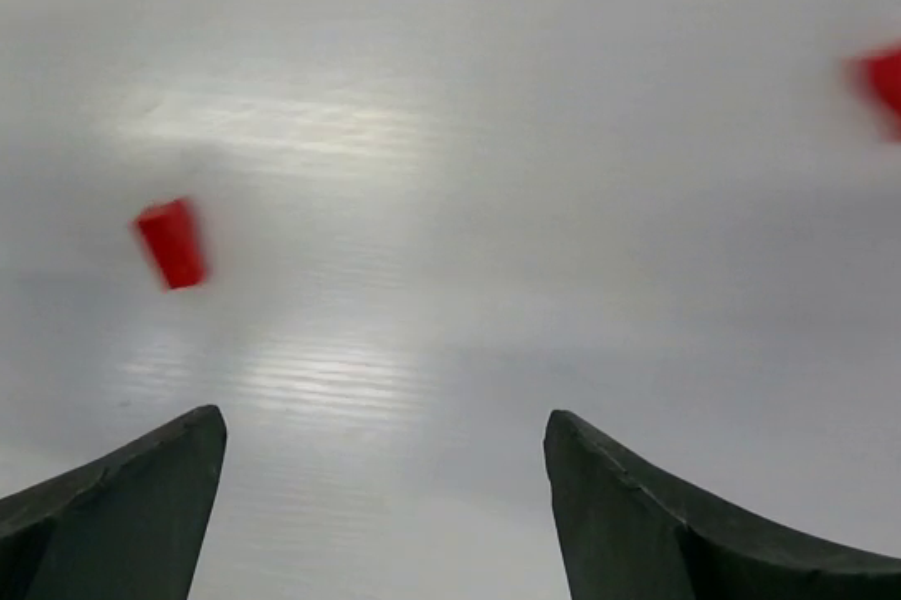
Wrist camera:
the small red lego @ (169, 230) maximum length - 1.3 inches
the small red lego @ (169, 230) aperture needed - 0.8 inches
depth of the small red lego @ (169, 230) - 9.9 inches
